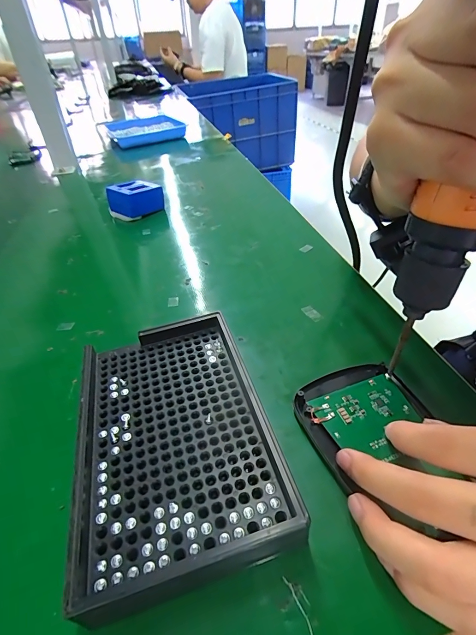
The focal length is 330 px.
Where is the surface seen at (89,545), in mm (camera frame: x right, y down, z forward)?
(-60, 92, 135)

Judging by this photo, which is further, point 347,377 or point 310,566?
point 347,377

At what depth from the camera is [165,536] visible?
0.442 ft

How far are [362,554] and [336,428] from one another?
0.054 m

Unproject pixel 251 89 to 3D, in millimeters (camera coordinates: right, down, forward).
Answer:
(63, -1054, 1542)

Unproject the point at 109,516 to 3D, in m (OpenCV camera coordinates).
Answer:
(-0.055, 0.085, 0.142)

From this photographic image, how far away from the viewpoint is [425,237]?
0.144 metres

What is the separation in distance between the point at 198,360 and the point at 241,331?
50 mm

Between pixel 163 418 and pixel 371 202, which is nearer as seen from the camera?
pixel 163 418

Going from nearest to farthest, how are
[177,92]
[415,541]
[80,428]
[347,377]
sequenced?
[415,541], [80,428], [347,377], [177,92]

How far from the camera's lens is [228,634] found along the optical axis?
0.122m

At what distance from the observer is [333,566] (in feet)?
0.437

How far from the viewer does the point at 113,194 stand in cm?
41.3

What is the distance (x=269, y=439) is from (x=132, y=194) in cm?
34.4

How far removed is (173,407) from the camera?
18.2 cm

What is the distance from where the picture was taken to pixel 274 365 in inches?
8.52

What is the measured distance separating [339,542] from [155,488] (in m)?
0.082

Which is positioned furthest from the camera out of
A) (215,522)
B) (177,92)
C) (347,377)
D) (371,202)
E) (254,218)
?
(177,92)

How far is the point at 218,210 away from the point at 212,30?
7.311 ft

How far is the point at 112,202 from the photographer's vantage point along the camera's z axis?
16.59 inches

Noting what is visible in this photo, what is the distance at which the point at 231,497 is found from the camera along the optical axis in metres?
0.144

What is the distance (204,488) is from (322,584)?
0.191ft

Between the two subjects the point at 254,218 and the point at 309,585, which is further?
the point at 254,218
